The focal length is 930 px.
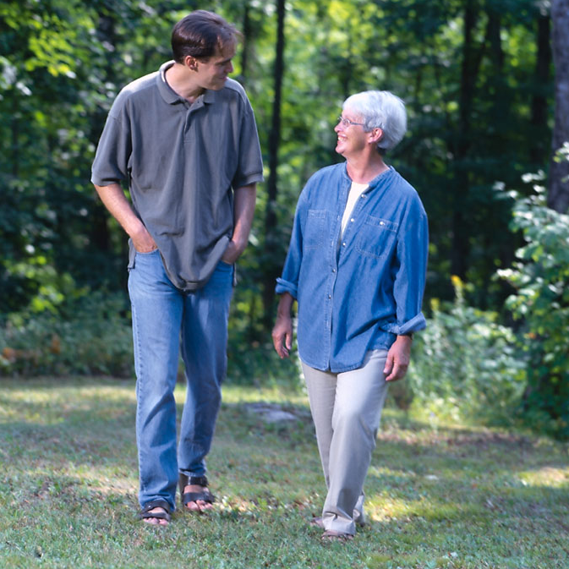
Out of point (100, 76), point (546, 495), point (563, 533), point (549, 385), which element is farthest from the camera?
point (100, 76)

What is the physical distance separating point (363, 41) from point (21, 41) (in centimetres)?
1397

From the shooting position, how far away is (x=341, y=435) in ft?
13.9

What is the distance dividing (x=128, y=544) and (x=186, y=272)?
1.23m

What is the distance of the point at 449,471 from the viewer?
684cm

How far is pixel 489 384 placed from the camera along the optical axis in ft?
33.9

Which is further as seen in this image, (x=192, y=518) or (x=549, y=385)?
(x=549, y=385)

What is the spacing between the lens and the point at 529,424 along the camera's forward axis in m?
9.35

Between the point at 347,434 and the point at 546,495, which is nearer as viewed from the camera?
the point at 347,434

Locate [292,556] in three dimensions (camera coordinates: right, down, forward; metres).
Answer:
(0.04, 1.16, 3.96)

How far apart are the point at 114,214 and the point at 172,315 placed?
0.56 m

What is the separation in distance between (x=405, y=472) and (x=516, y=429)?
121 inches

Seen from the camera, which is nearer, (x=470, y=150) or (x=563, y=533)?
(x=563, y=533)

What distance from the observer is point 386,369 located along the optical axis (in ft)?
14.0

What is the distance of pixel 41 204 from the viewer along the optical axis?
1515 centimetres

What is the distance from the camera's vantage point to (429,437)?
27.8 feet

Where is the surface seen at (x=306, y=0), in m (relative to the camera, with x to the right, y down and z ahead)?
(0.59, -7.68, 25.00)

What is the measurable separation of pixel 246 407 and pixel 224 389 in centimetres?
230

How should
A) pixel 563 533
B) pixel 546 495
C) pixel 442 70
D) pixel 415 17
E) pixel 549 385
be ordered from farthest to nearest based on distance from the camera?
pixel 442 70, pixel 415 17, pixel 549 385, pixel 546 495, pixel 563 533

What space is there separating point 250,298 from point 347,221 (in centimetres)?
1427

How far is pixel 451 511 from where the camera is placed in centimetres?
539

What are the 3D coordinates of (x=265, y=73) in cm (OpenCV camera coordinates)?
(-47, -513, 2252)

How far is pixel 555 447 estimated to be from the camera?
27.7ft
